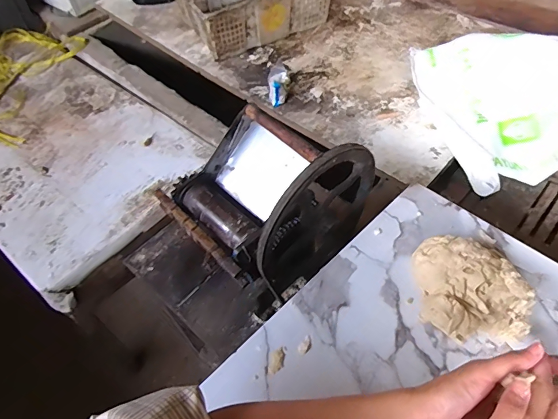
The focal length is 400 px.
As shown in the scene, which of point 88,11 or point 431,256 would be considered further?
point 88,11

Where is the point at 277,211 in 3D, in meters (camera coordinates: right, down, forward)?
(-0.002, 0.003, 0.544)

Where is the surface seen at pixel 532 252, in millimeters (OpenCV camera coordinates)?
(373, 63, 577)

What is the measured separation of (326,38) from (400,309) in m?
1.056

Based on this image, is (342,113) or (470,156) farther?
(342,113)

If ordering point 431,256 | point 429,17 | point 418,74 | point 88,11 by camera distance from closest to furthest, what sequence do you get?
point 431,256
point 418,74
point 429,17
point 88,11

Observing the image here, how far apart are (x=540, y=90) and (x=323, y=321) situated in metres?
0.757

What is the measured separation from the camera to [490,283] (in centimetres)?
49.8

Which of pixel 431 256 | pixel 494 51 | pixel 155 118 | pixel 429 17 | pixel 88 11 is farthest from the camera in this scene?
pixel 88 11

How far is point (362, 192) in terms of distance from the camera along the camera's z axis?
2.371ft

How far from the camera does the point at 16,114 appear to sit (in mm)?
1250

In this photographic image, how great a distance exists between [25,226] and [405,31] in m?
1.260

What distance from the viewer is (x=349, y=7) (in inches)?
57.13

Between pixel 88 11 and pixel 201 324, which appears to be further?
pixel 88 11

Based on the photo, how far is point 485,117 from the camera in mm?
967

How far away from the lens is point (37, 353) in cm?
138.7

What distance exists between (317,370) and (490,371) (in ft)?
0.762

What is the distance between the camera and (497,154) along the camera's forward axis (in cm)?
92.4

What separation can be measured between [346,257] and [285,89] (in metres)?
0.706

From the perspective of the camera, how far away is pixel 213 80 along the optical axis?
1.265 metres

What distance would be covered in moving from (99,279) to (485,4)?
1.451 meters

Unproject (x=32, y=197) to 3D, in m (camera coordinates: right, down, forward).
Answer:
(-0.625, -0.030, 1.045)

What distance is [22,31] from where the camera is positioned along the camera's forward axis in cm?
151.0
